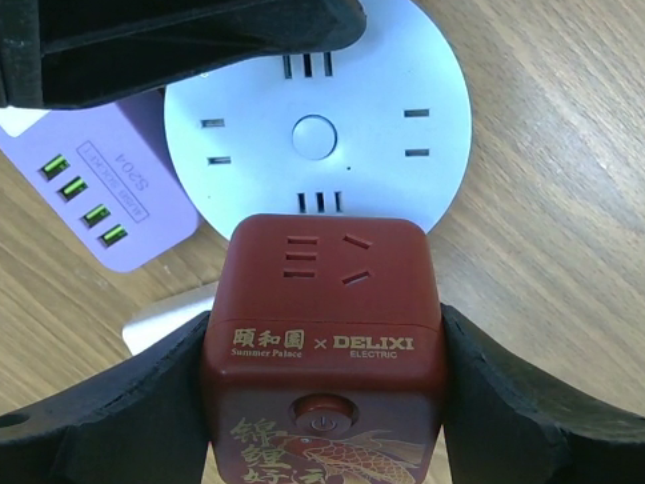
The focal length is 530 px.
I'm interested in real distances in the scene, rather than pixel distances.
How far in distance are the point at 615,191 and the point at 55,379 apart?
275 mm

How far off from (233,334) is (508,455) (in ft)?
0.204

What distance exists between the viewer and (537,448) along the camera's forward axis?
64mm

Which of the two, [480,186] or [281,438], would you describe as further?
[480,186]

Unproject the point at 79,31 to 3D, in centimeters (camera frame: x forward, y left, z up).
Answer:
(9.0, 4.1, 3.5)

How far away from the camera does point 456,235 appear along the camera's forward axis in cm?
20.6

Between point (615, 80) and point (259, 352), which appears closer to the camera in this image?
point (259, 352)

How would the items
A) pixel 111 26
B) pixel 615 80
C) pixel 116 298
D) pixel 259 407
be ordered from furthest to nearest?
pixel 116 298 > pixel 615 80 > pixel 259 407 > pixel 111 26

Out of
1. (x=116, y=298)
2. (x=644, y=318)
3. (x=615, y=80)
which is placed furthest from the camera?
(x=116, y=298)

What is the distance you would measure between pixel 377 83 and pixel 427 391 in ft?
0.308

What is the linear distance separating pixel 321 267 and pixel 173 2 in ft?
0.218

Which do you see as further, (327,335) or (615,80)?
(615,80)

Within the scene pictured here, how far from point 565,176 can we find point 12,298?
257 mm

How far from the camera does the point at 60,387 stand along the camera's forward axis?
277 mm

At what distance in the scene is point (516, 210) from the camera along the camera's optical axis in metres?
0.197

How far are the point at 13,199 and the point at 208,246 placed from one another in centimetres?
9.3

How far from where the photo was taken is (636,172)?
0.603 feet

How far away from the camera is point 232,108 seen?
17.1cm

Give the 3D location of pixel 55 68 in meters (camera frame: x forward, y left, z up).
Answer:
(0.107, 0.053, 0.034)

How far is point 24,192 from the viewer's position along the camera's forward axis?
0.789ft

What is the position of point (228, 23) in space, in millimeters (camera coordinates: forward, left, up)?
(117, 21, 48)

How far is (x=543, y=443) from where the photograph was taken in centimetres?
6.2

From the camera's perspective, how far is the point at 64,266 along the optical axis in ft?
0.820
